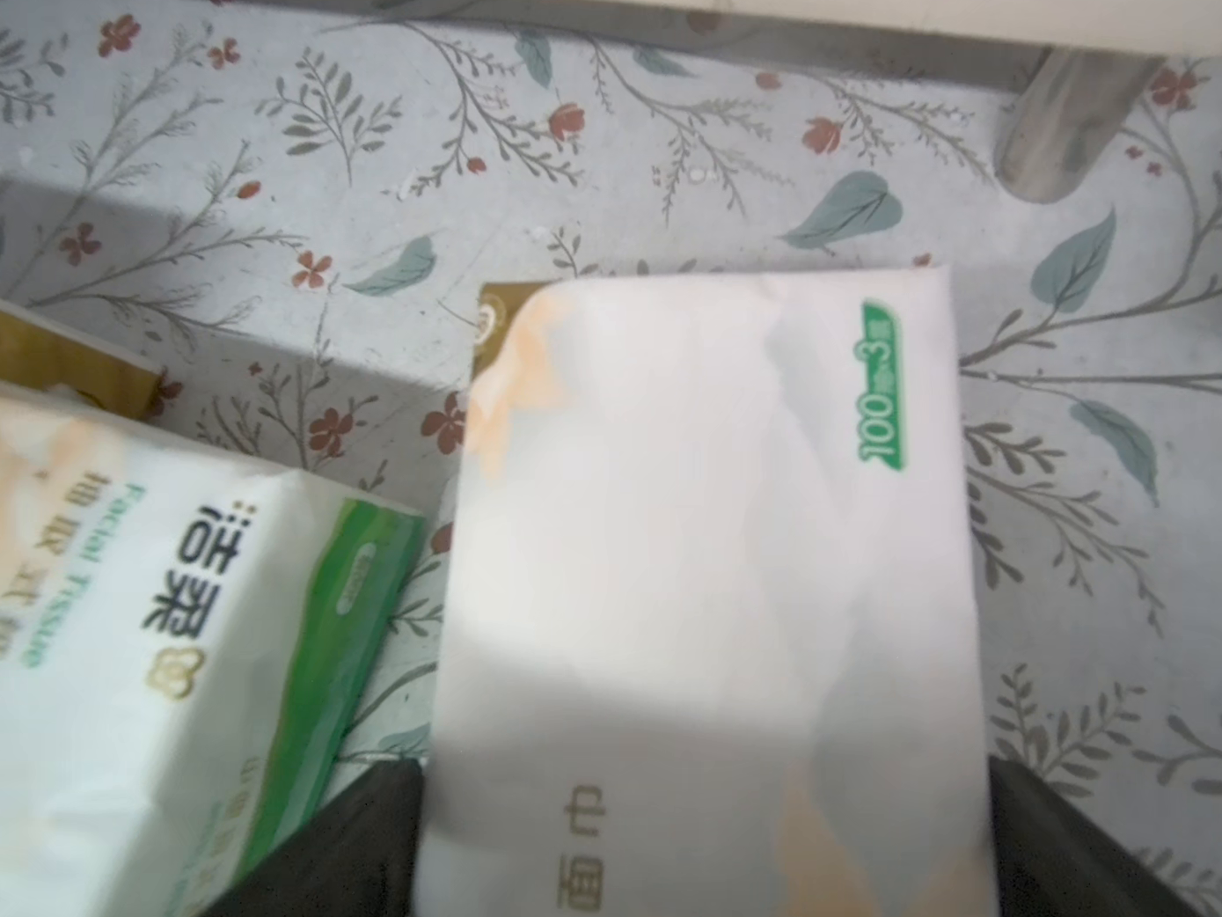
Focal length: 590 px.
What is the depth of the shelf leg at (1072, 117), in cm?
13.8
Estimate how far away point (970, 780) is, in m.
0.09
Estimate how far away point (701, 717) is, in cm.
9.3
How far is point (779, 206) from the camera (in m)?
0.17
